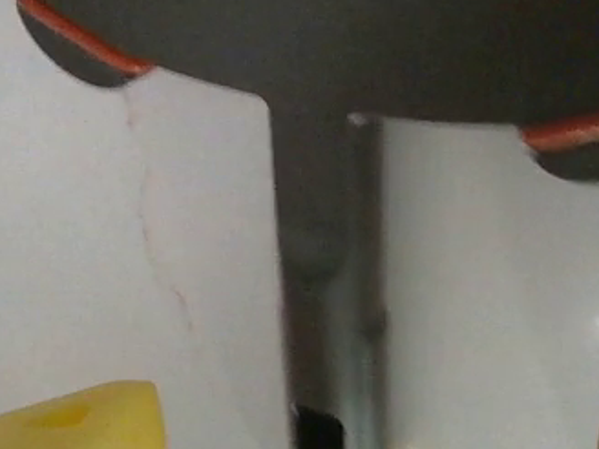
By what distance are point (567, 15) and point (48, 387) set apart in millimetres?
223

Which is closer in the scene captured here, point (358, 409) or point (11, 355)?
point (358, 409)

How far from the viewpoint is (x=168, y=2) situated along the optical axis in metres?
0.119

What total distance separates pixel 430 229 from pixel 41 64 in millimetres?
98

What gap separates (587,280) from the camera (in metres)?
0.133

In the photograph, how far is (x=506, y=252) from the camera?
138 mm

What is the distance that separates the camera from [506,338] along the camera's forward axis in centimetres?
15.0

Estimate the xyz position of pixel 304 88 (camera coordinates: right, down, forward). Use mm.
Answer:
(1, -22, 116)

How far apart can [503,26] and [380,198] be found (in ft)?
0.143

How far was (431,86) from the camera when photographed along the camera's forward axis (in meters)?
0.105

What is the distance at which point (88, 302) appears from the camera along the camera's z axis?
0.713 feet

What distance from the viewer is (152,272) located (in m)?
0.195

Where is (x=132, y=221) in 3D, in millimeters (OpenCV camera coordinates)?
(-42, -1, 187)

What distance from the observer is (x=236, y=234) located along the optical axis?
171 millimetres

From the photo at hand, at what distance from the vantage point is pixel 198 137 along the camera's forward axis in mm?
160

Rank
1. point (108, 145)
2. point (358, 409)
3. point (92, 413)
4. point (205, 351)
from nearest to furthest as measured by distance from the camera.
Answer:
point (92, 413), point (358, 409), point (108, 145), point (205, 351)

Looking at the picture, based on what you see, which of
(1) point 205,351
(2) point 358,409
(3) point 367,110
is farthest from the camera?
(1) point 205,351

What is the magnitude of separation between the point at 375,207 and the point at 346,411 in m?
0.048

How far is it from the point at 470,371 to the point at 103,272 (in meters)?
0.104

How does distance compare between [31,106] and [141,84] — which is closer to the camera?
[141,84]

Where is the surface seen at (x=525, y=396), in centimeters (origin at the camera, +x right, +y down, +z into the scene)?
(5.0, 3.8, 15.7)

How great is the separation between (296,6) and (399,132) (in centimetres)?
3.6

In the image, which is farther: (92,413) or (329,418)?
(329,418)
